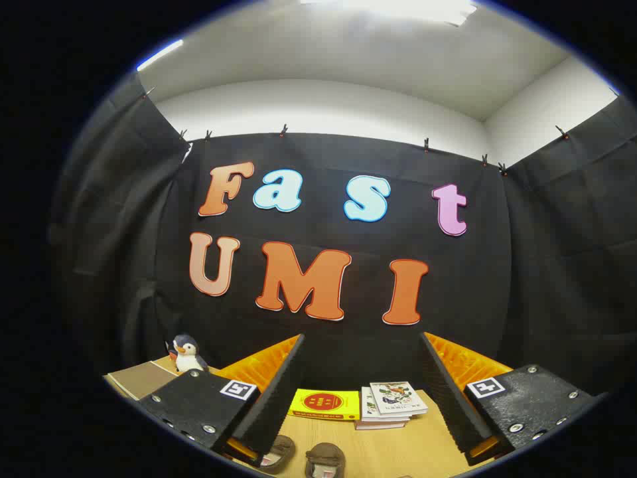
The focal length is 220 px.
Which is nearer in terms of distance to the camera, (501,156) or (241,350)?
(241,350)

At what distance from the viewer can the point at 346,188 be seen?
3.131 feet

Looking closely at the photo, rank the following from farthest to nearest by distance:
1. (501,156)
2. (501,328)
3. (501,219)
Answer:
(501,156) → (501,219) → (501,328)

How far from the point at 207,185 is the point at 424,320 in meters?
1.32

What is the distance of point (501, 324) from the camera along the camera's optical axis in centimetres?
66.3

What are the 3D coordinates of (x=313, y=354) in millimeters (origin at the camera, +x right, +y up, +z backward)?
(-44, -518, -755)

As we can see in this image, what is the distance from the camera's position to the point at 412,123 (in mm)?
1498

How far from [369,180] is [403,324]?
0.74 metres

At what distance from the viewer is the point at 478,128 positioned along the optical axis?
1500 millimetres

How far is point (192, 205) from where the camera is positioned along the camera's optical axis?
1069 mm

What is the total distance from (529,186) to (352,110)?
4.978ft

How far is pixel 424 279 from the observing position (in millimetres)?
788

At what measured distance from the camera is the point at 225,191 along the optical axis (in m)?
1.05

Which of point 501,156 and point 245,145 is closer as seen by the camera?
point 245,145

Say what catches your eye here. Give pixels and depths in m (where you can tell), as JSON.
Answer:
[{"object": "yellow book", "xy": [324, 404], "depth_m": 0.504}, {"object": "brown cardboard box", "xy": [140, 380]}, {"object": "toy penguin", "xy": [187, 353]}, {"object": "wooden table", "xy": [392, 448]}]

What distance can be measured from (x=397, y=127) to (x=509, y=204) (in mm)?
1128

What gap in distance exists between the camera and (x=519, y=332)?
1.878 ft

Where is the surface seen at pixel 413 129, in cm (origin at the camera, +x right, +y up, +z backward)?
(72.2, 106.8, -147.0)
